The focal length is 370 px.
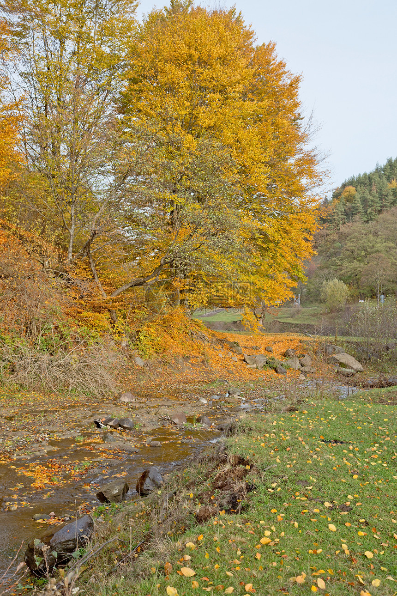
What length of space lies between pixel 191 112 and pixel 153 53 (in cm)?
276

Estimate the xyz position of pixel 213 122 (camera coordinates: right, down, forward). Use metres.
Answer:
(0.59, -6.90, 14.65)

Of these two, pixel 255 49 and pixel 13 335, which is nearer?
pixel 13 335

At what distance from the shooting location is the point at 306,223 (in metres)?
18.1

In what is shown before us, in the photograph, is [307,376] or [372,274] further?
[372,274]

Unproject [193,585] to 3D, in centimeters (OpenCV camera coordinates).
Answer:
(-4, 229, 297)

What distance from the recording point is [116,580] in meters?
3.37

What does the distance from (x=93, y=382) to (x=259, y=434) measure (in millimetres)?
5951

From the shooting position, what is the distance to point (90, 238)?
12.2 meters

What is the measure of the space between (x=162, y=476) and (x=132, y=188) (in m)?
9.40

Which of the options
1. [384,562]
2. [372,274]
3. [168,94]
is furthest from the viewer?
[372,274]

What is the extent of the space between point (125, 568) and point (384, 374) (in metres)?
15.5

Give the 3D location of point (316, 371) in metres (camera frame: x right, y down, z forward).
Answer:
(5.01, 3.12, 15.76)

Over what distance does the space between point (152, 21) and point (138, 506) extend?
2009cm

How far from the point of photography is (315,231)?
19766mm

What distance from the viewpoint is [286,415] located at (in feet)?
26.3

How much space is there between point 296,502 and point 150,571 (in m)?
1.82

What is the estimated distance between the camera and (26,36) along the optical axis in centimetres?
1323

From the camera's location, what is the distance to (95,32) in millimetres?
14250

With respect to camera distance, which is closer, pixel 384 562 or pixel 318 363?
pixel 384 562

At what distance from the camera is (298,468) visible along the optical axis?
5.08m

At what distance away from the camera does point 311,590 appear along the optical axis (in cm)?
286

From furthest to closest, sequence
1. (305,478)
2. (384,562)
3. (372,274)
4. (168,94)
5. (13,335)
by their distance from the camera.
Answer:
(372,274)
(168,94)
(13,335)
(305,478)
(384,562)
